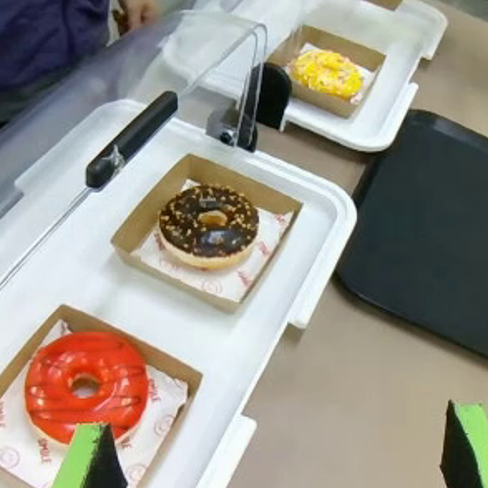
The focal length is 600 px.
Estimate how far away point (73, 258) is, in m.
0.53
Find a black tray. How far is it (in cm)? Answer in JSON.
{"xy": [458, 248], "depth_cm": 62.3}
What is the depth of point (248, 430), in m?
0.44
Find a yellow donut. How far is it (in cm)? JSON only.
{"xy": [326, 72], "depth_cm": 74.2}
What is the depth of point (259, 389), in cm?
48.4
